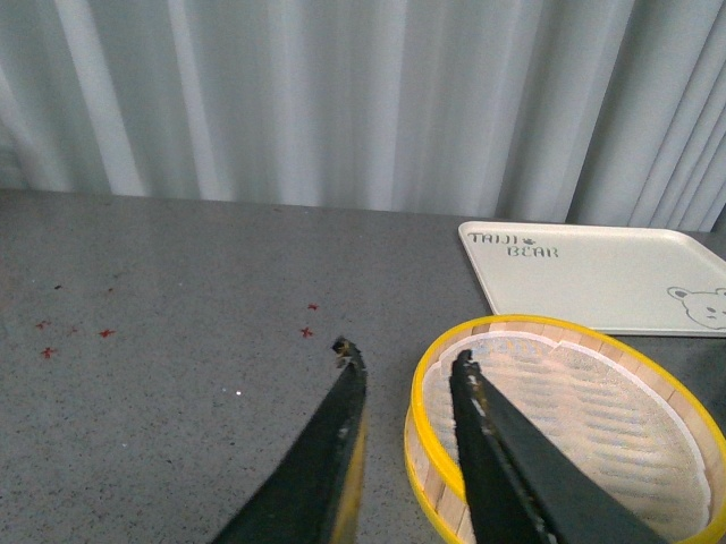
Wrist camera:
> Which of pixel x=512, y=215 and pixel x=680, y=524 is at the greater distance from the camera?
Pixel x=512, y=215.
> Is pixel x=332, y=197 nearer to the camera than pixel x=190, y=68, or the other way round?
Pixel x=190, y=68.
> Give me the range from the camera to pixel x=597, y=368. (in cm)
About 41.3 centimetres.
> What distance is pixel x=626, y=448 from the camera at, in cm?
About 35.0 centimetres.
> depth of pixel x=501, y=54
(in cm)
About 62.6 centimetres.
> how far is it pixel x=501, y=54 to pixel x=597, y=368
(in cm)
About 44.9 centimetres.
> how far is it pixel x=332, y=197 to pixel x=680, y=524
(in cm)
About 62.4 centimetres.
